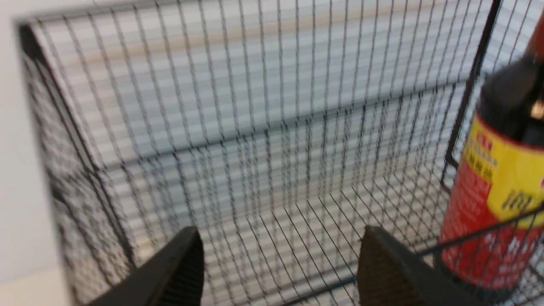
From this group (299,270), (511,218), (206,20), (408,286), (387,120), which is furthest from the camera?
(387,120)

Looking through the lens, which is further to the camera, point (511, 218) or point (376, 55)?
point (376, 55)

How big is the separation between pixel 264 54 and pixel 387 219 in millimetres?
221

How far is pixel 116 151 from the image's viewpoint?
339 millimetres

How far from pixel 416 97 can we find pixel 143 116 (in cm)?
30.9

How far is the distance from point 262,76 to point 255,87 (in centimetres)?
1.3

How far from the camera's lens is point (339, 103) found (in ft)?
1.364

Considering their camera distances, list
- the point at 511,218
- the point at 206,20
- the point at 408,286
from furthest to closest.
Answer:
1. the point at 206,20
2. the point at 511,218
3. the point at 408,286

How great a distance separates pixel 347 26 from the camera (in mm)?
357

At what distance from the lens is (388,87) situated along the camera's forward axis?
43.0cm

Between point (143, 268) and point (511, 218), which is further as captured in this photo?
point (511, 218)

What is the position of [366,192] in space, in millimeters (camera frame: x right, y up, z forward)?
(109, -41, 454)

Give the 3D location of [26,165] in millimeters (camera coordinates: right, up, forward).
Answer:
(-202, -7, 315)

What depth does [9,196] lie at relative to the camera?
12.85 inches

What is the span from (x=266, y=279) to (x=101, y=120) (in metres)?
0.207

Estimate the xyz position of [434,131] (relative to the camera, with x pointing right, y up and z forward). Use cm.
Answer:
(21.2, 3.4, 50.6)

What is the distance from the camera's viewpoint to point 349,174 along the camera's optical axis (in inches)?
18.70

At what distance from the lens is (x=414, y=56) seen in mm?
417

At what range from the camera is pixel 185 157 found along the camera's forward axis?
37.6 centimetres

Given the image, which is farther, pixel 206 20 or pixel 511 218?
pixel 206 20

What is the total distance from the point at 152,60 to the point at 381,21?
0.217 meters

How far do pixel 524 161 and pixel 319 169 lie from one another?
0.842 ft

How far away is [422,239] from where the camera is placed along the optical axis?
398mm
